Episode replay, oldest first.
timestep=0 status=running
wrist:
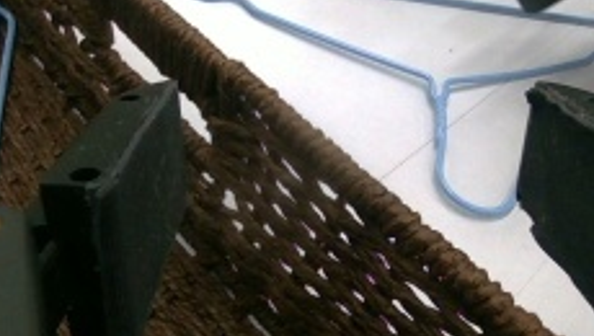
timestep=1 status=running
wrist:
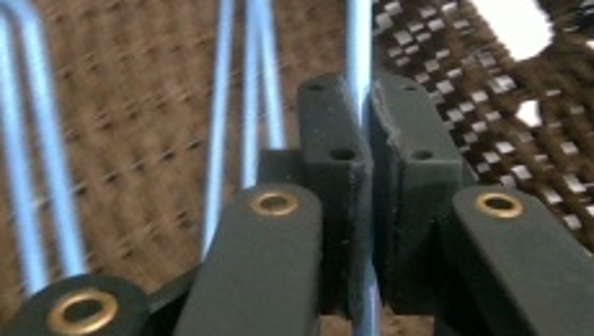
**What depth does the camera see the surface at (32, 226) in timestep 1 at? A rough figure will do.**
approximately 0.19 m

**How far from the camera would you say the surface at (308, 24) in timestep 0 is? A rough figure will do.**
approximately 0.39 m

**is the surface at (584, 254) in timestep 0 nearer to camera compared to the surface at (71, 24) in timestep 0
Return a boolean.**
true

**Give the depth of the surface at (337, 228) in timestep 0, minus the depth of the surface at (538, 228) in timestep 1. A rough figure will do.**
0.10 m

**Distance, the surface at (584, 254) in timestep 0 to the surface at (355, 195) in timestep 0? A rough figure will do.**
approximately 0.07 m

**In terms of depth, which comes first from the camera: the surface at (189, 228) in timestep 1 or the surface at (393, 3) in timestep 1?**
the surface at (189, 228) in timestep 1

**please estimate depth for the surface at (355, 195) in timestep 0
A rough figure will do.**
approximately 0.16 m

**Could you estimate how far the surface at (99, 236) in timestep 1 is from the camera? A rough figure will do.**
approximately 0.20 m

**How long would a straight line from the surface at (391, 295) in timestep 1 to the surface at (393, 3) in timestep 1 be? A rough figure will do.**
approximately 0.20 m

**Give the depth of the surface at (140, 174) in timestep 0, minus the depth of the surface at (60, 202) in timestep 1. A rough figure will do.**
-0.11 m

